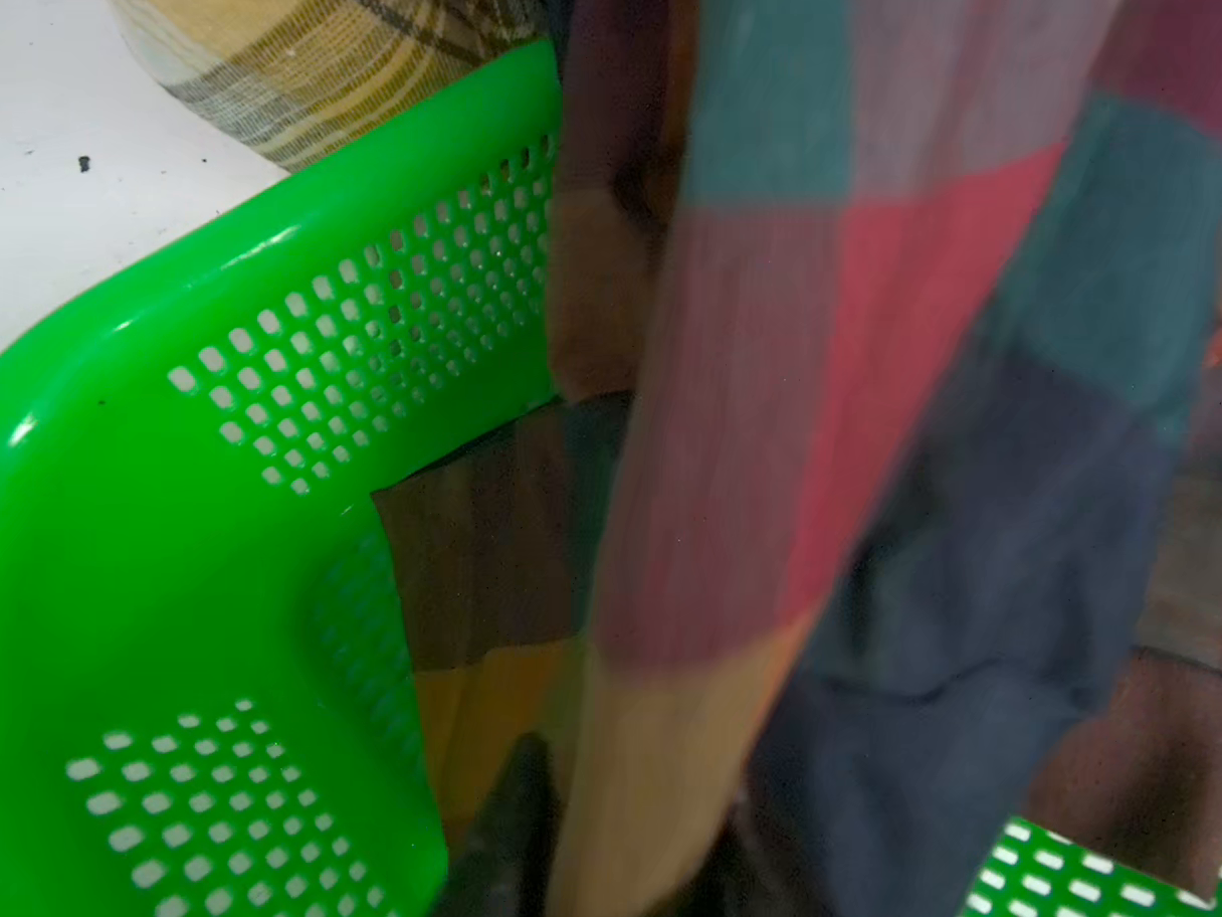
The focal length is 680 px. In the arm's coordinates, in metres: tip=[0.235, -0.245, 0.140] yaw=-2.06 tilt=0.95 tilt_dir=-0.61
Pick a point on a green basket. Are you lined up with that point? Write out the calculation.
Green basket: pixel (45, 520)
Going straight down, the gripper lands at: (633, 766)
Offset right in the image ≈ -0.110 m
Offset up in the image ≈ 0.040 m
Image right, in the arm's axes = (cos(yaw), sin(yaw)) = (cos(-2.06), sin(-2.06)) = (-0.470, -0.883)
Image up, in the arm's axes = (-sin(yaw), cos(yaw)) = (0.883, -0.470)
Move = offset right * image right + offset up * image up = -0.110 * (-0.470, -0.883) + 0.040 * (0.883, -0.470) = (0.087, 0.078) m
Goal = tip + move = (0.235, -0.245) + (0.087, 0.078) = (0.322, -0.167) m
Distance to move = sqrt(0.087^2 + 0.078^2) = 0.117 m
Lined up (within 0.02 m)? 0.117 >= 0.02, so no
